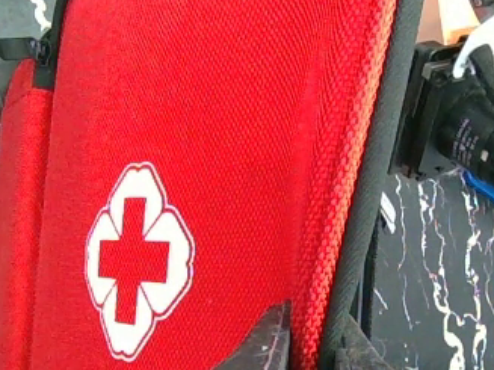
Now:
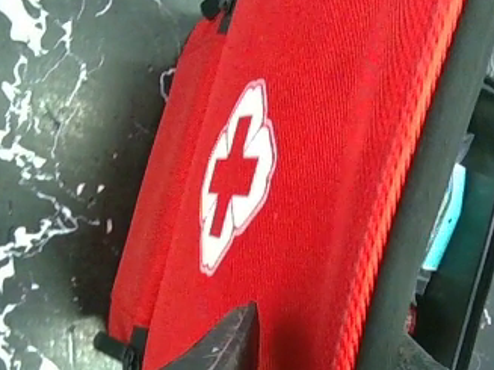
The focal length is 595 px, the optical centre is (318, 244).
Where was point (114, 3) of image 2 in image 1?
out of view
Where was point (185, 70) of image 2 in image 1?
[11, 124]
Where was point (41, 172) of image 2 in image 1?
out of view
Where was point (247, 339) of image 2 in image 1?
on the gripper
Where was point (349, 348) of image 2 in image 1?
moved
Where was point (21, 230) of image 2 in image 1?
out of view
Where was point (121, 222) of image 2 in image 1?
out of view
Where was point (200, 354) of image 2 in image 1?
on the gripper
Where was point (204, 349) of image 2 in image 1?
on the gripper
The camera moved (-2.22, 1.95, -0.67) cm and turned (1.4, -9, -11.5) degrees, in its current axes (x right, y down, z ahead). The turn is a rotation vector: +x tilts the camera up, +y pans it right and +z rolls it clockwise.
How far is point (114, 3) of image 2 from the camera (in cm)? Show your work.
Same point in image 1: out of view, so can't triangulate
Depth by eye ≈ 35.9 cm
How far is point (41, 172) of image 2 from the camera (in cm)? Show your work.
Same point in image 1: out of view, so can't triangulate
Depth by eye ≈ 35.1 cm
